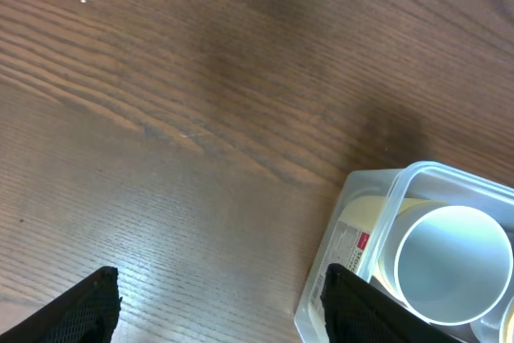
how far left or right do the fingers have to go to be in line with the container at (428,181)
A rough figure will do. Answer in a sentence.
The left/right displacement of the container at (428,181) relative to the tool tip is 15 centimetres right.
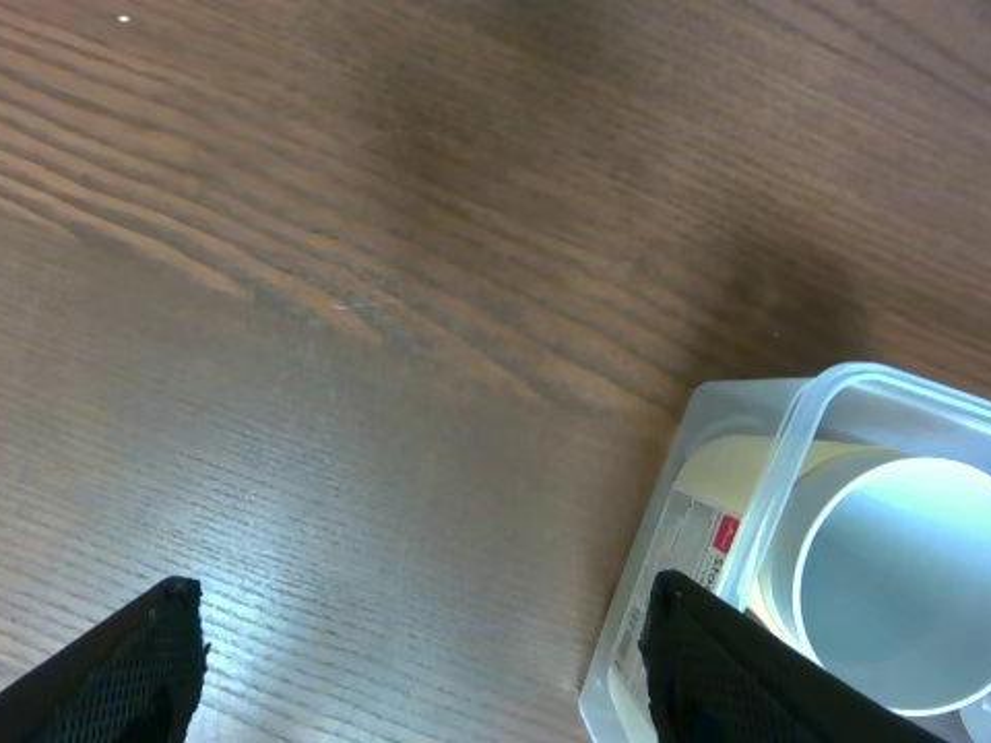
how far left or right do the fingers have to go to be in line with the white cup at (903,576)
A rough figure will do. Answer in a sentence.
The left/right displacement of the white cup at (903,576) relative to the tool tip is 17 centimetres right.
